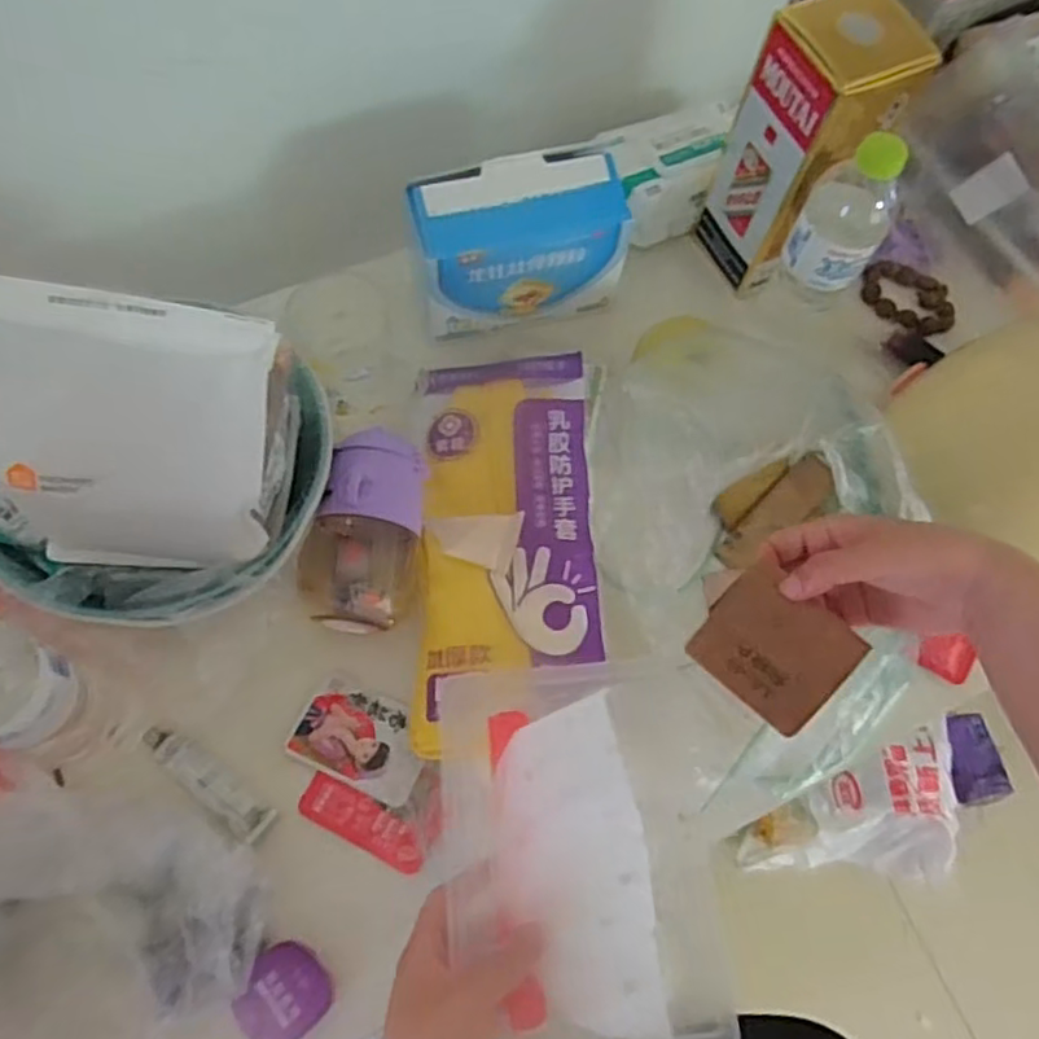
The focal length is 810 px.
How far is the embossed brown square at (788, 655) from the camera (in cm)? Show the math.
Edge pixels: (718, 598), (830, 698)
Actual span ≈ 8.1 cm
Apparent span = √((830 - 718)² + (698 - 598)²) = 150 px
Depth = focal length × actual span / apparent span = 810 × 8.1 / 150 = 43.7 cm
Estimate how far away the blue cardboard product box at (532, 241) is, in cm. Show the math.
Edge pixels: (418, 255), (631, 215)
Actual span ≈ 18.4 cm
Apparent span = √((631 - 418)² + (255 - 215)²) = 217 px
Depth = focal length × actual span / apparent span = 810 × 18.4 / 217 = 68.7 cm
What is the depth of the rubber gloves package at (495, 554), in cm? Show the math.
Edge pixels: (436, 369), (436, 759)
Actual span ≈ 30.0 cm
Apparent span = 759 - 369 = 390 px
Depth = focal length × actual span / apparent span = 810 × 30.0 / 390 = 62.3 cm
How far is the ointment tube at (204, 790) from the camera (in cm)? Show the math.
Edge pixels: (147, 731), (265, 833)
Actual span ≈ 11.1 cm
Apparent span = √((265 - 147)² + (833 - 731)²) = 156 px
Depth = focal length × actual span / apparent span = 810 × 11.1 / 156 = 57.6 cm
